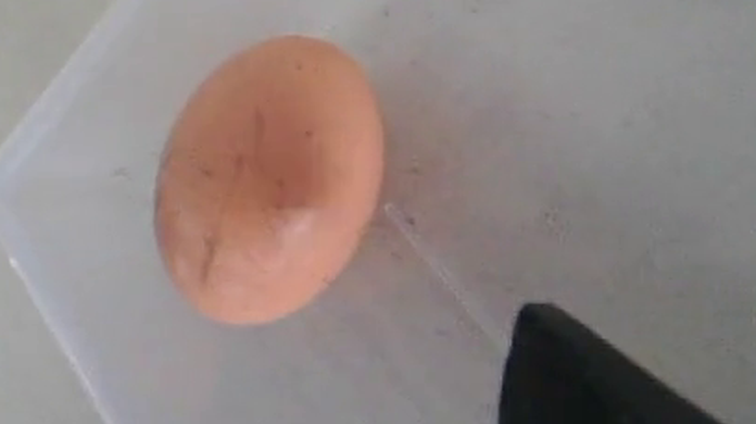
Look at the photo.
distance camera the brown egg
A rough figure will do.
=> 16 cm
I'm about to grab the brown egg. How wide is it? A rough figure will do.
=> 4 cm
